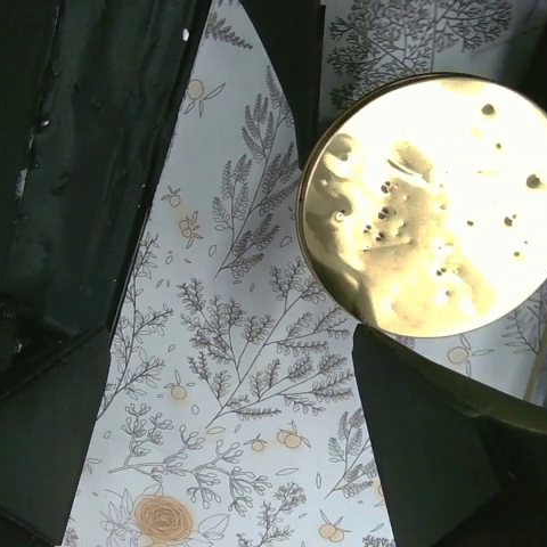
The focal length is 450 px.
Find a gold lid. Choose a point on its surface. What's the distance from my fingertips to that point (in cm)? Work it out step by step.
Where the fingertips would meet: pixel (231, 336), depth ~ 14.9 cm
Gold lid: pixel (438, 194), depth ~ 13.4 cm
Ahead = object depth - fingertip depth = 13.4 - 14.9 = -1.5 cm
Right of the fingertips ~ 6.3 cm
Down from the fingertips ~ -4.4 cm
Distance = sqrt(ahead**2 + right**2 + down**2) = sqrt((-1.5)**2 + 6.3**2 + (-4.4)**2) = 7.8 cm
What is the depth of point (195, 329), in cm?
24.0
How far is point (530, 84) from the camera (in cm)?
16.7
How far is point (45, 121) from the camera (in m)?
0.220
